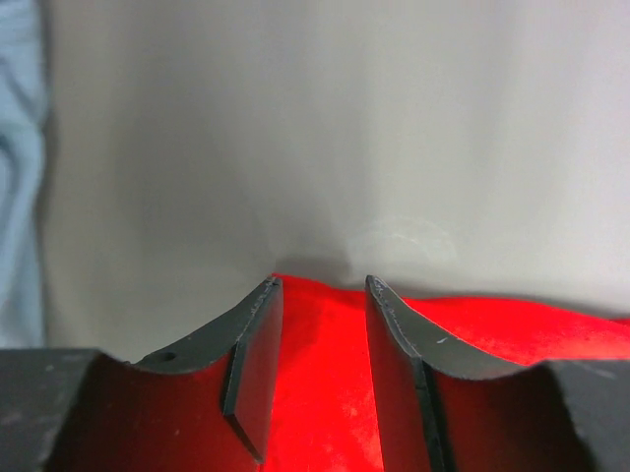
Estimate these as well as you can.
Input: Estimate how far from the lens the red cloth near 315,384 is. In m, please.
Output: 0.164 m or so.
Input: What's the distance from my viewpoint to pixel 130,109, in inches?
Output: It's 5.3 in away.
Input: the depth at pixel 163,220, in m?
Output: Roughly 0.144 m from the viewpoint.
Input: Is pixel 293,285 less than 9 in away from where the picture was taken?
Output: Yes
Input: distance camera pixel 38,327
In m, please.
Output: The depth is 0.133 m.
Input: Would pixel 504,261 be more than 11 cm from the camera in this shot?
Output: Yes
